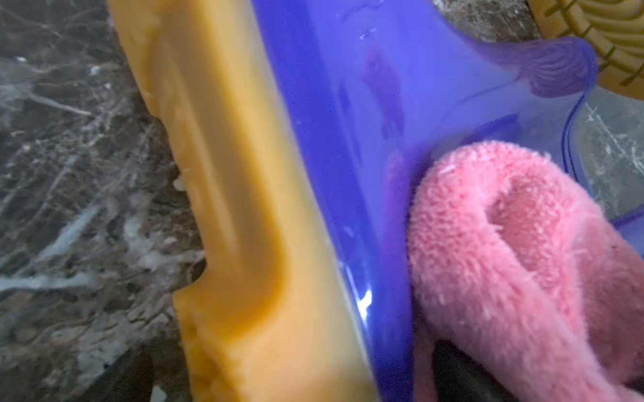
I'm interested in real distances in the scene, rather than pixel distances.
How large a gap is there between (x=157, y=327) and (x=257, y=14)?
0.302 ft

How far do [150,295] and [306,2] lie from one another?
0.093 metres

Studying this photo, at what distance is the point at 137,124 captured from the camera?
0.106 m

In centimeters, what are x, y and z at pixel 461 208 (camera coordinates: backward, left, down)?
(-9.2, -3.7, 0.2)

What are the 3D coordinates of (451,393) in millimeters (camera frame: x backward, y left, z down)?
(-89, -33, 46)

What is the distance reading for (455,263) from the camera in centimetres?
8.5

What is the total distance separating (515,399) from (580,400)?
0.013m

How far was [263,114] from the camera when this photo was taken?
59 mm

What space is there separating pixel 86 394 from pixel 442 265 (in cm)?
8.9

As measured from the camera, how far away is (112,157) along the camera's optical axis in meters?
0.101

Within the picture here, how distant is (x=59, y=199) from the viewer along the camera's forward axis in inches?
3.63

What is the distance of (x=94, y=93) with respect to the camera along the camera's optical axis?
3.95 inches

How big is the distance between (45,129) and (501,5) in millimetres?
279

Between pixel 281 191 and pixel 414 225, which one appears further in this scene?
pixel 414 225

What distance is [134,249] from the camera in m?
0.101

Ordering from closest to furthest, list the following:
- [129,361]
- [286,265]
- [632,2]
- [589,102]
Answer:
[286,265]
[129,361]
[632,2]
[589,102]

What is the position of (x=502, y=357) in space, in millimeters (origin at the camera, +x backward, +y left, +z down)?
(-77, -39, 32)

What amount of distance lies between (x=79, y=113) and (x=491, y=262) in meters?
0.128

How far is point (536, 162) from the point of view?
10.8 centimetres

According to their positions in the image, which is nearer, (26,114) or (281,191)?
(281,191)

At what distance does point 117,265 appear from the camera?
9.8 centimetres

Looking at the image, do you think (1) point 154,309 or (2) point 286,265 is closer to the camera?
(2) point 286,265

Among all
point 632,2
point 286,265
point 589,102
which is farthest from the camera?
point 589,102
